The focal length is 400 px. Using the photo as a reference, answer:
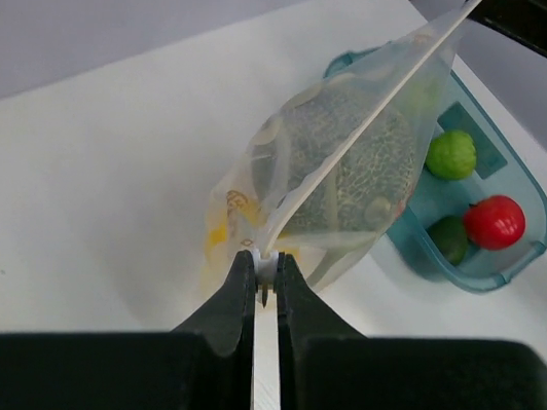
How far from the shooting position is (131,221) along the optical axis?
452 millimetres

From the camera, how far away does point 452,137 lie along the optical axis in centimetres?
58.6

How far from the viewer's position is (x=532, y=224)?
0.562 metres

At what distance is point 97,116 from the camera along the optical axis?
0.492 meters

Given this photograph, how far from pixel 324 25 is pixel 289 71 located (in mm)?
143

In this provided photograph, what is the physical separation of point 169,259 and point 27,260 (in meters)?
0.140

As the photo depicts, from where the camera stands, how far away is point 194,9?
54.6 cm

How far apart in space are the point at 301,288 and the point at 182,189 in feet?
1.309

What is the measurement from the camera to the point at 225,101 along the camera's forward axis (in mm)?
564

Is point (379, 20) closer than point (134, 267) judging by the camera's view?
No

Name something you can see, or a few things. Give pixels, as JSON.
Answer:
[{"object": "zipper", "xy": [357, 137]}]

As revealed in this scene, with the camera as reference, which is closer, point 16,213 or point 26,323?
point 26,323

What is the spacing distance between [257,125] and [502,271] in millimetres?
369

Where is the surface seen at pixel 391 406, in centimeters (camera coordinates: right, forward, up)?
(0.9, 3.0, -1.5)

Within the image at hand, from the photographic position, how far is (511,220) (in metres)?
0.542

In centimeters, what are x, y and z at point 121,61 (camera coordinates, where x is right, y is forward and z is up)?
(-20.2, 53.6, 19.2)

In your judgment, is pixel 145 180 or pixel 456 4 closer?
pixel 145 180

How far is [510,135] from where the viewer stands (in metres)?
0.746
